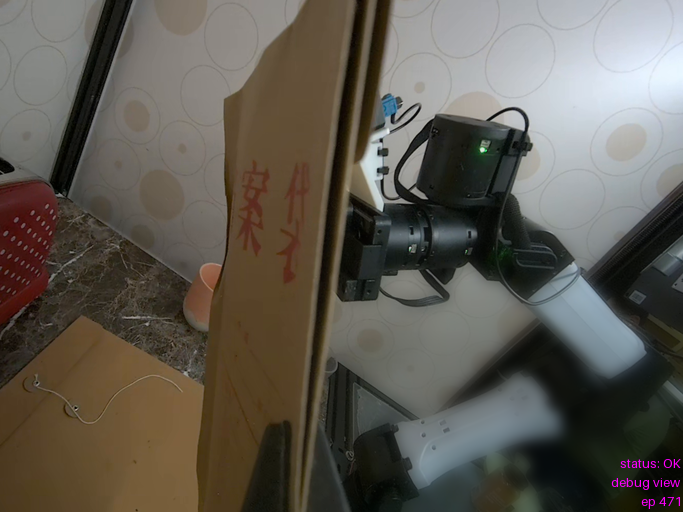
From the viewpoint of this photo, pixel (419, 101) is 25.5 in away.
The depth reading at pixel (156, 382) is 19.1 in.
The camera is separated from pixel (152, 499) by 14.9 in.
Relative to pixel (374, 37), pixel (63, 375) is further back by 13.3 in.
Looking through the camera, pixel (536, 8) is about 23.5 in away.
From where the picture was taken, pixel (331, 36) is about 2.7 in away.
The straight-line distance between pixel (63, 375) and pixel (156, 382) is 4.7 in.
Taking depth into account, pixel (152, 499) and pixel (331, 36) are 19.1 in apart.
